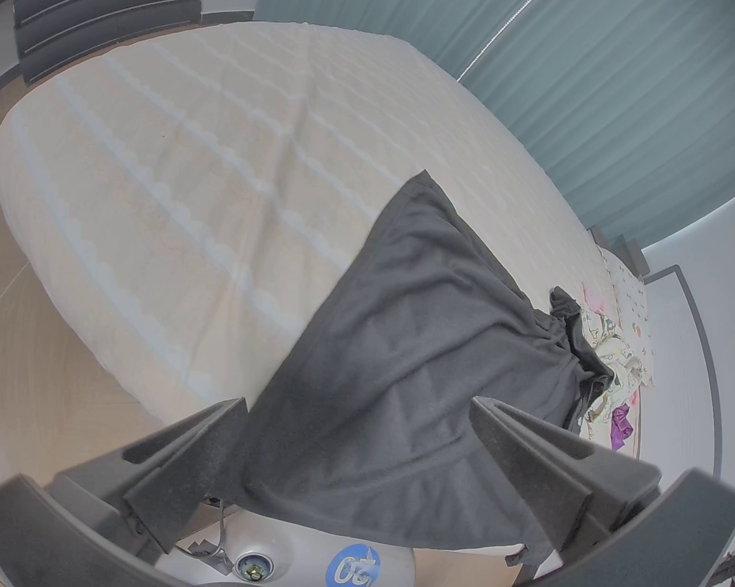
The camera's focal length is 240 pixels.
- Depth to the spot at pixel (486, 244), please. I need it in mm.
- about 358 mm
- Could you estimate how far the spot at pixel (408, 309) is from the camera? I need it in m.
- about 0.224 m
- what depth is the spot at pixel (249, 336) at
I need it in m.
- about 0.160 m
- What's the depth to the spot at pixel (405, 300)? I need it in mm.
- about 226 mm
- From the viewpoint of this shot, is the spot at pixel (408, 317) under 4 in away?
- no
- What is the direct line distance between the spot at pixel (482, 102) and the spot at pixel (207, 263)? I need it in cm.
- about 168.4 cm
